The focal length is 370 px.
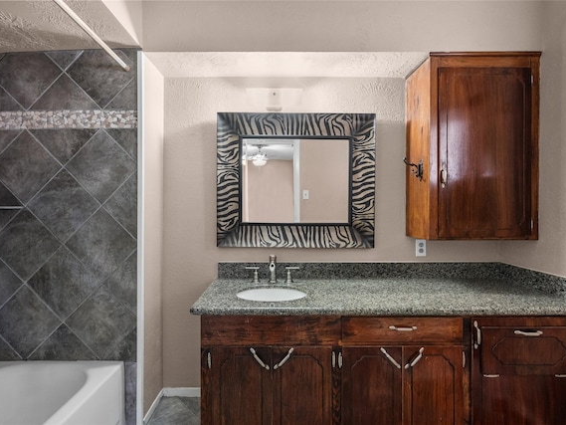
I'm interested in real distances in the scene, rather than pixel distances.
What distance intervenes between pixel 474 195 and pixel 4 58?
8.94 feet

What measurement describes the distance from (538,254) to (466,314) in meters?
0.71

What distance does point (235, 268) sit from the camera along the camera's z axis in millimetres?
2439

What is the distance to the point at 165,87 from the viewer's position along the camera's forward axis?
244 centimetres

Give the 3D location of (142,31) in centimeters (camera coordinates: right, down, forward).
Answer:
(-78, -101, 205)

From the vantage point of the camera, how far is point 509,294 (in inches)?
79.5

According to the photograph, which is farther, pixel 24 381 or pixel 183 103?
pixel 183 103

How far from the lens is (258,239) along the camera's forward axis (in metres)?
2.43

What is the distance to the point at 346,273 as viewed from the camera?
244cm

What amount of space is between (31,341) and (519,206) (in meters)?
2.82

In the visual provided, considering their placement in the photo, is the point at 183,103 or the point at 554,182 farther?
the point at 183,103

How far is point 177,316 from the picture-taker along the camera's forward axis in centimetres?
246

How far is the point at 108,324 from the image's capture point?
204 cm

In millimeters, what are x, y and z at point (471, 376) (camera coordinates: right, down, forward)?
(898, 785, 1789)

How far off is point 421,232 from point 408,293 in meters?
0.38

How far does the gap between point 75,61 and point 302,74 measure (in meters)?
1.33

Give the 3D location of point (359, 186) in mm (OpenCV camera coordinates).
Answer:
(501, -170, 2438)

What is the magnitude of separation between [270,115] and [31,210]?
1509mm

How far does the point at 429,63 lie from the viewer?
2063mm

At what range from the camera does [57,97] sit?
2.03 m

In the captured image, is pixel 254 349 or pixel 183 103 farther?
pixel 183 103
